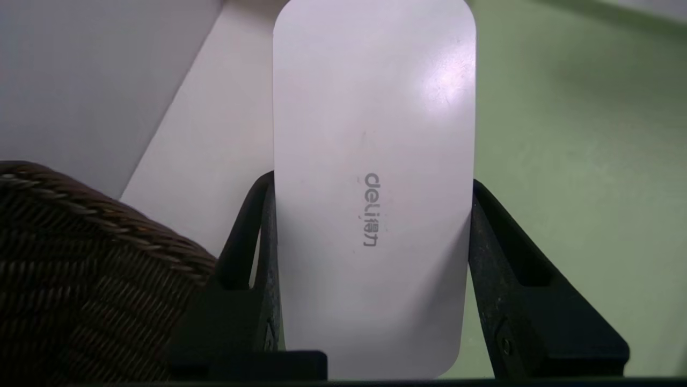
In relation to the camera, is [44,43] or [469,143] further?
[44,43]

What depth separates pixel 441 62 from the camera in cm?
10.6

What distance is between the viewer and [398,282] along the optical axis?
0.12m

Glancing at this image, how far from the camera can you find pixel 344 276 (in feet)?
0.39

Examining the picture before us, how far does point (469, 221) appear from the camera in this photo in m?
0.11

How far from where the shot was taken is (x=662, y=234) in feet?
0.74

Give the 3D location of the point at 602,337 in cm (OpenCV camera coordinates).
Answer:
(5.4, 2.9, 7.1)

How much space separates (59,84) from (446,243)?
26.5 centimetres

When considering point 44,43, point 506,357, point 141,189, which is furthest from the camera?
point 141,189

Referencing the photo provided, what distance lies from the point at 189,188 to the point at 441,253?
0.25m

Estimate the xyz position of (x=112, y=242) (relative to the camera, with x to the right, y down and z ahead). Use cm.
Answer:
(-19.4, 3.9, 28.8)

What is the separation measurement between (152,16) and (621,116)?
35.4 centimetres

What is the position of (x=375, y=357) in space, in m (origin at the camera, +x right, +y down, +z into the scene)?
(0.012, 0.058, 0.124)

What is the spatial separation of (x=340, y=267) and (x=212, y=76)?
0.871ft

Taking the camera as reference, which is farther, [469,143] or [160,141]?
[160,141]

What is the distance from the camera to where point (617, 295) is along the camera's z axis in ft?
0.74

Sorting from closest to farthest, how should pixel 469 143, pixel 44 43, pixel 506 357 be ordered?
pixel 506 357 < pixel 469 143 < pixel 44 43

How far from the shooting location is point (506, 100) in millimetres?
259

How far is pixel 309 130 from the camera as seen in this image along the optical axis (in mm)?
112

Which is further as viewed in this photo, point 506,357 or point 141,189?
point 141,189

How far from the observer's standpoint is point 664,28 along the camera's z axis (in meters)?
0.25

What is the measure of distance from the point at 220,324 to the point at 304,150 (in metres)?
0.06

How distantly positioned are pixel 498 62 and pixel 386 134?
205 millimetres
